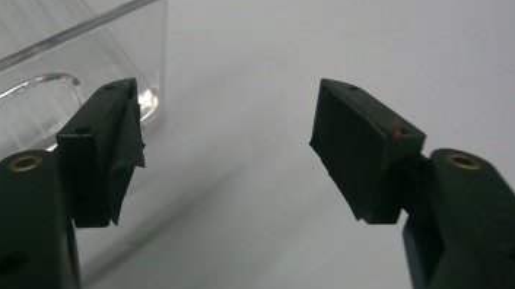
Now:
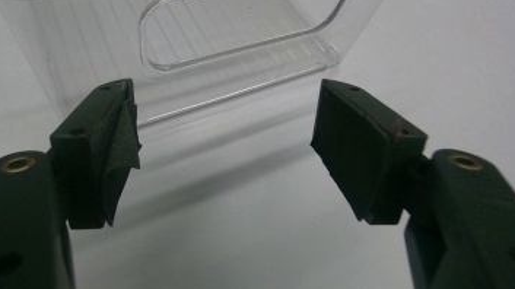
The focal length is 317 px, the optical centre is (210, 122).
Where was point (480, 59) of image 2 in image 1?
[340, 60]
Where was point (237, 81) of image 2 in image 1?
hidden
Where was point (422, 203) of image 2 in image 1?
on the gripper
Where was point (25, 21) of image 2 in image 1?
out of view
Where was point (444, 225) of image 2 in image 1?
on the gripper
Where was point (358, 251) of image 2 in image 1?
out of view
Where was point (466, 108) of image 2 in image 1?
hidden
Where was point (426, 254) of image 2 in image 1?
on the gripper
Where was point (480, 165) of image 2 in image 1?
on the gripper
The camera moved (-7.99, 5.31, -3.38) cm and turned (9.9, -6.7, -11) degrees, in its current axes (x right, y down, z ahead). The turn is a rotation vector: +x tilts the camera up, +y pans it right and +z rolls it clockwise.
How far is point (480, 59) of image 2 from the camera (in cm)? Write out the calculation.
In image 1: (340, 60)
Lens distortion: small
With the camera's turn undone = (340, 60) rotated by (-9.9, 6.7, 11) degrees = (388, 144)
Disparity in x = 388 − 480 = -92 px
Pixels from centre = 388 − 210 = 178 px
Depth = (focal length × move right − pixels from centre × move ahead) / disparity = (317 × (-7.99) − 178 × (-3.38)) / (-92) = (-2532.83 − (-601.64)) / (-92) = -1931.19 / (-92) = 21.0 cm
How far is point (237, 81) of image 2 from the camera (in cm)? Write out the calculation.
In image 1: hidden, so can't triangulate
Depth ≈ 16.7 cm
